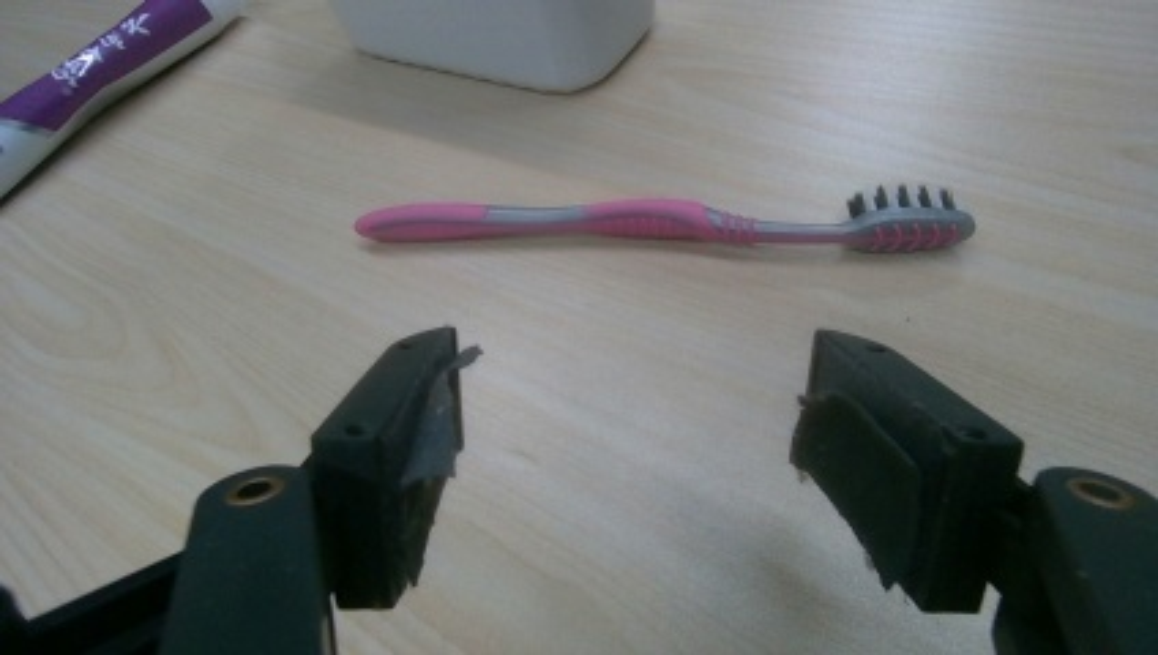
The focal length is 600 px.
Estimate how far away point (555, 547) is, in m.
0.136
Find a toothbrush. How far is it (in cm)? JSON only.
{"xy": [656, 219], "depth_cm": 17.8}
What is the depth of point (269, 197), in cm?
23.2
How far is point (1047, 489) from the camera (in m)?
0.063
